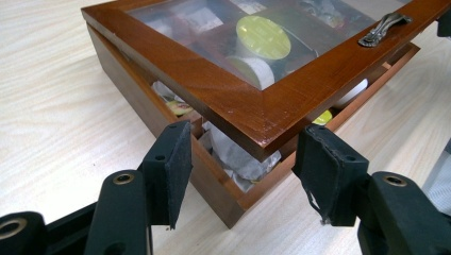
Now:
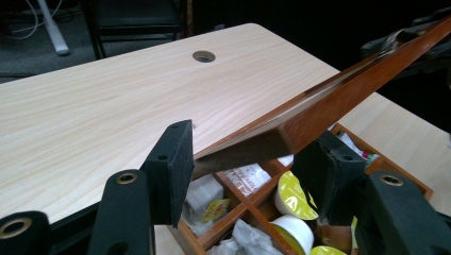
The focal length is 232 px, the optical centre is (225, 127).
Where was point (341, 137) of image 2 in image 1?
[321, 2]
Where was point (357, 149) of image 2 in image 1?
[339, 13]
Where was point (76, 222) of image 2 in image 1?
on the gripper
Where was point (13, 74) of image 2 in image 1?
out of view
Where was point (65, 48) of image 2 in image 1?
out of view
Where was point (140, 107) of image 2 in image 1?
out of view
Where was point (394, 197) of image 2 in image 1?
on the gripper
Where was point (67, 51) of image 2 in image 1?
out of view
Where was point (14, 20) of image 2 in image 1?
out of view
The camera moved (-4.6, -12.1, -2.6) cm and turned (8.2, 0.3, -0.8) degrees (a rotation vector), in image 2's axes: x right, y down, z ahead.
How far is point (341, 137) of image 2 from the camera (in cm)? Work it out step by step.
Match in image 1: (321, 2)
Lens distortion: small
Corrected for the turn = (321, 2) rotated by (-8.2, -0.3, 0.8) degrees = (315, 43)
Parallax in y = 43 - 137 = -94 px
Pixels from centre = 43 - 127 = -84 px
Depth = (focal length * move down - pixels from centre * move ahead) / parallax = (232 * (-12.1) - (-84) * (-2.6)) / (-94) = (-2807.2 - 218.4) / (-94) = -3025.6 / (-94) = 32.2 cm
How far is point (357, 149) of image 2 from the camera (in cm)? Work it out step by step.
Match in image 1: (339, 13)
Lens distortion: small
Corrected for the turn = (339, 13) rotated by (-8.2, -0.3, 0.8) degrees = (332, 53)
Parallax in y = 53 - 149 = -96 px
Pixels from centre = 53 - 127 = -74 px
Depth = (focal length * move down - pixels from centre * move ahead) / parallax = (232 * (-12.1) - (-74) * (-2.6)) / (-96) = (-2807.2 - 192.4) / (-96) = -2999.6 / (-96) = 31.2 cm
